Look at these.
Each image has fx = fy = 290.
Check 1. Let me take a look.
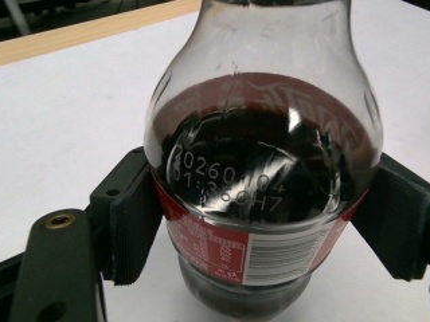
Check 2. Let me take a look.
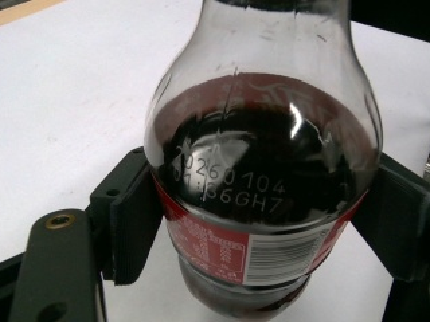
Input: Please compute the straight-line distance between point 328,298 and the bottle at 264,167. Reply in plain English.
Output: As the crow flies, point 328,298 to the bottle at 264,167 is 14.6 cm.
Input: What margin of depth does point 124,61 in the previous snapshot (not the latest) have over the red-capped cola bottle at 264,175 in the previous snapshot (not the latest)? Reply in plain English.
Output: The camera's distance to point 124,61 in the previous snapshot (not the latest) is greater than its distance to the red-capped cola bottle at 264,175 in the previous snapshot (not the latest) by 24.7 cm.
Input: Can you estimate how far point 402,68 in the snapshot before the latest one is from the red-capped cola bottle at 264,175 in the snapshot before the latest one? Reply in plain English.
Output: The direct distance between the red-capped cola bottle at 264,175 in the snapshot before the latest one and point 402,68 in the snapshot before the latest one works out to 33.7 cm.
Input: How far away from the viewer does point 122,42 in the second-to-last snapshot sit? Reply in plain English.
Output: The depth at point 122,42 in the second-to-last snapshot is 34.2 cm.
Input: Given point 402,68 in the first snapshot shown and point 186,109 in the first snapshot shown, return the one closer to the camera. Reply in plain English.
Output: Measured from the camera, the closer of point 402,68 in the first snapshot shown and point 186,109 in the first snapshot shown is point 186,109 in the first snapshot shown.
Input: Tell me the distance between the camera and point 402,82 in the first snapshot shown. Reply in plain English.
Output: The distance between the lens and point 402,82 in the first snapshot shown is 29.7 cm.
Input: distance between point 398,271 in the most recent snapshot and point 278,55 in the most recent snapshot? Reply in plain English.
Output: The direct distance between point 398,271 in the most recent snapshot and point 278,55 in the most recent snapshot works out to 7.1 cm.
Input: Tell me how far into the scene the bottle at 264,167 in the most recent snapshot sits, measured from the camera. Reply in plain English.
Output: The image puts the bottle at 264,167 in the most recent snapshot at a depth of 6.8 cm.
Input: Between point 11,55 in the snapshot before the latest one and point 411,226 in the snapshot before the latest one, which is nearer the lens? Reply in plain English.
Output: Checking point 411,226 in the snapshot before the latest one against point 11,55 in the snapshot before the latest one, the one with less depth is point 411,226 in the snapshot before the latest one.
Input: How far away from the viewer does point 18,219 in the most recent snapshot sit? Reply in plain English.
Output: Point 18,219 in the most recent snapshot appears at a camera distance of 20.9 cm.
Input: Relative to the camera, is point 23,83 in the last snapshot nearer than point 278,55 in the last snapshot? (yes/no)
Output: no
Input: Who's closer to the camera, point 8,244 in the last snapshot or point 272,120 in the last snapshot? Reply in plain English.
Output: Between point 272,120 in the last snapshot and point 8,244 in the last snapshot, the nearer to the camera turns out to be point 272,120 in the last snapshot.
